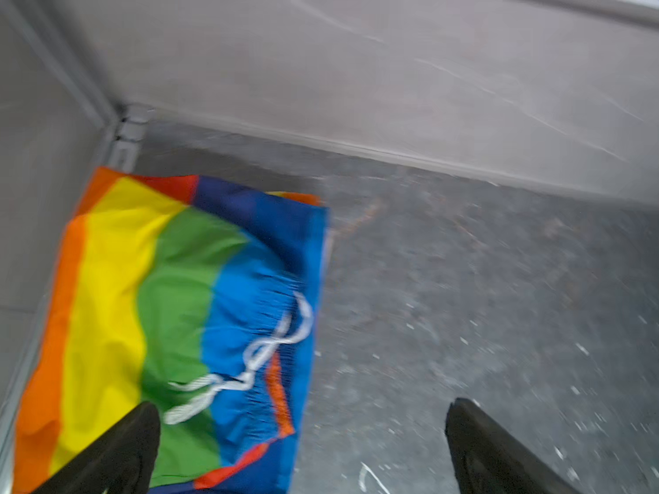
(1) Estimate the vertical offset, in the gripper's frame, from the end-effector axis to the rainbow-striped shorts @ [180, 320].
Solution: down by 7.4 cm
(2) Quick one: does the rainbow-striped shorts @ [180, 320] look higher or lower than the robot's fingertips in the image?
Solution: higher
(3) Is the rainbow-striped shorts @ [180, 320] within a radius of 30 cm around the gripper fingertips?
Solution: yep
